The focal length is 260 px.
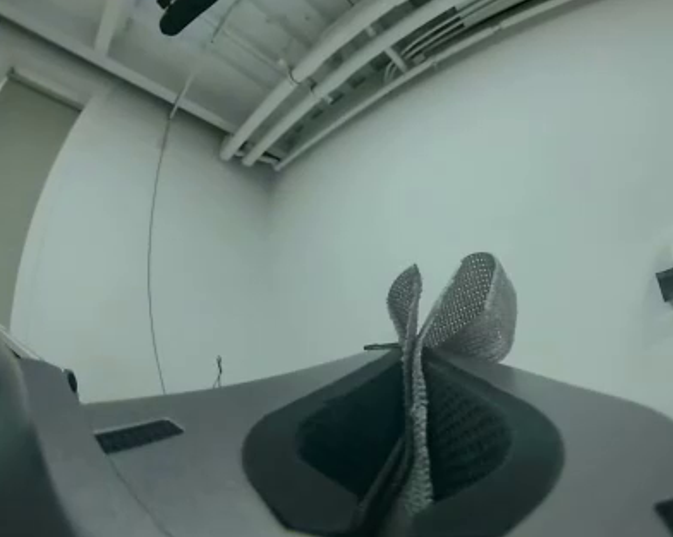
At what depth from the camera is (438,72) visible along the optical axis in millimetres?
1280

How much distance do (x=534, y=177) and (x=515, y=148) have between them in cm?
18.2

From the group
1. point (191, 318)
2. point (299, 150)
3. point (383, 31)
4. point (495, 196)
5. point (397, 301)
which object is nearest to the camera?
point (397, 301)

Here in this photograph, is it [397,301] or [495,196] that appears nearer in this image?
[397,301]

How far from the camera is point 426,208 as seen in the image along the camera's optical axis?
4.072ft

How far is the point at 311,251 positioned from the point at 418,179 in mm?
939

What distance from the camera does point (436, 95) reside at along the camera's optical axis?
1275 mm

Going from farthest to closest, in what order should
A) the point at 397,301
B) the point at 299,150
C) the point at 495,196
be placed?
the point at 299,150, the point at 495,196, the point at 397,301

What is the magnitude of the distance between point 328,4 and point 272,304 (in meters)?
2.257

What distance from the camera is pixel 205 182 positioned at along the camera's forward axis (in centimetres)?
215.7

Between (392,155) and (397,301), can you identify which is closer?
(397,301)

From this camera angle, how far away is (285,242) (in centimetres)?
219.7

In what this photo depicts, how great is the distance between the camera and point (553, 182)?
77.5 centimetres

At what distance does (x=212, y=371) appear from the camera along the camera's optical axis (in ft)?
6.084

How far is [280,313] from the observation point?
2085mm

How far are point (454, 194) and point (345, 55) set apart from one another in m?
1.292

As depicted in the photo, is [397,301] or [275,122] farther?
[275,122]

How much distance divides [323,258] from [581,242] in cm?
148.2

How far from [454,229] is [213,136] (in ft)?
7.640

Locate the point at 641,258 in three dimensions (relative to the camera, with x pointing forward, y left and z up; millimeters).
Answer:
(521, -1033, -24)

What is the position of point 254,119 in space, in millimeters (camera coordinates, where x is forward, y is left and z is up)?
(1824, 674, 1091)

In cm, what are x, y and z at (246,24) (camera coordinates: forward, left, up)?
(141.3, 77.4, 165.5)

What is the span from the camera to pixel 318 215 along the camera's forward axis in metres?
1.931
